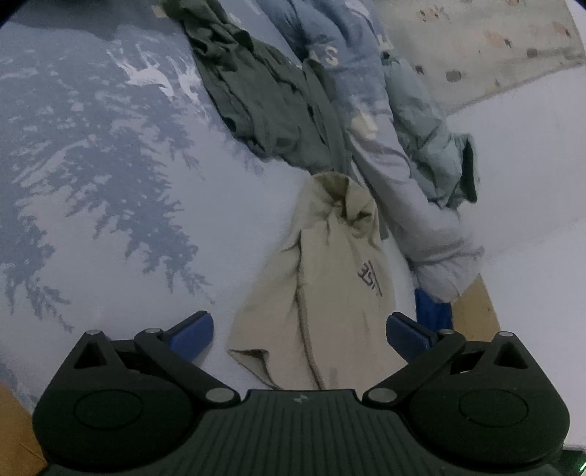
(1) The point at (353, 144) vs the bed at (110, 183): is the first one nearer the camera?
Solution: No
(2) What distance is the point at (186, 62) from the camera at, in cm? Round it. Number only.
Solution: 18
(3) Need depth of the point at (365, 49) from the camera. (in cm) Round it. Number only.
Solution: 57
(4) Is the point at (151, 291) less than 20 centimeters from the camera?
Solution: Yes
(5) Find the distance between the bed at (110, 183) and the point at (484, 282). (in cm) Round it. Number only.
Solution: 180
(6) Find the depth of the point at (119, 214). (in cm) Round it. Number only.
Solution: 11
